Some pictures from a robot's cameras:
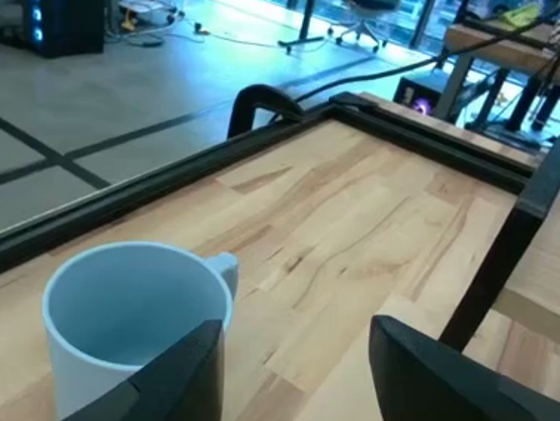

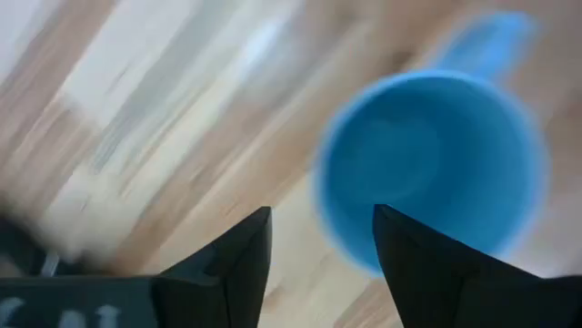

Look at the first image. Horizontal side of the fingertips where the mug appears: left
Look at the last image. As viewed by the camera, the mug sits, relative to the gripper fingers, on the right.
